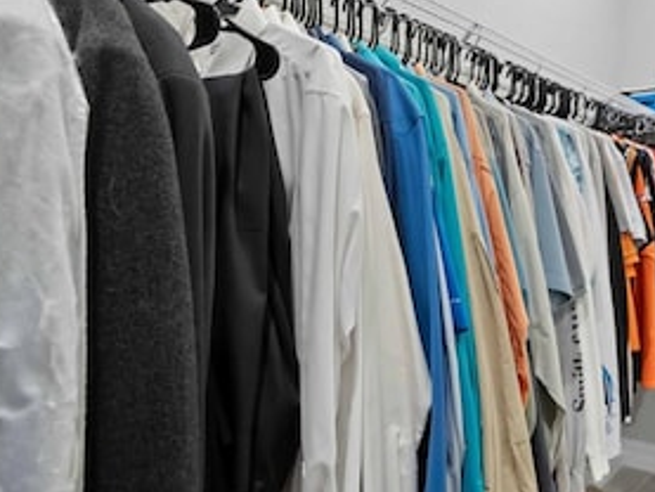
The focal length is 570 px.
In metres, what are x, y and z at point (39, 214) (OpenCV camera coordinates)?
(-0.20, -0.02, 0.49)

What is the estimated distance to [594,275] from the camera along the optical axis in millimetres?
1198

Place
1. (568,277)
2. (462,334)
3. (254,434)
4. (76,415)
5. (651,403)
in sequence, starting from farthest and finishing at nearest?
(651,403), (568,277), (462,334), (254,434), (76,415)

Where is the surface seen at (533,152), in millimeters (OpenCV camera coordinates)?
(433, -196, 1118)

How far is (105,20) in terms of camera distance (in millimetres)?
613

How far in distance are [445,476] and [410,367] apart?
0.17 metres

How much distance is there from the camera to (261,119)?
0.74 metres

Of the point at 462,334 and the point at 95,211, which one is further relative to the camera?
the point at 462,334

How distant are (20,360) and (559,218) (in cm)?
97

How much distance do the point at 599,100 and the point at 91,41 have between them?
190 centimetres

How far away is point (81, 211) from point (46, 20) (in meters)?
0.15

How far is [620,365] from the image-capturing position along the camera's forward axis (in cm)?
135

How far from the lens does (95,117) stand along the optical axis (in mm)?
577

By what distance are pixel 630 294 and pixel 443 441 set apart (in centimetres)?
90

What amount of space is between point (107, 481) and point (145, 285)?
0.16 m

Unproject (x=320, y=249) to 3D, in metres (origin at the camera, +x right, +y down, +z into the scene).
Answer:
(0.00, 0.00, 0.74)

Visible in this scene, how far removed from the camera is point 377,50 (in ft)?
3.38

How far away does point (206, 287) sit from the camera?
0.67 m

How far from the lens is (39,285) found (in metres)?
0.49

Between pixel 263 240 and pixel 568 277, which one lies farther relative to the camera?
pixel 568 277

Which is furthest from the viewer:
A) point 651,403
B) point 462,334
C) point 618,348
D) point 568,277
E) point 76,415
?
point 651,403

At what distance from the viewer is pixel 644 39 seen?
2.65 m

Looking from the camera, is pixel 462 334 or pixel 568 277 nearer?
pixel 462 334
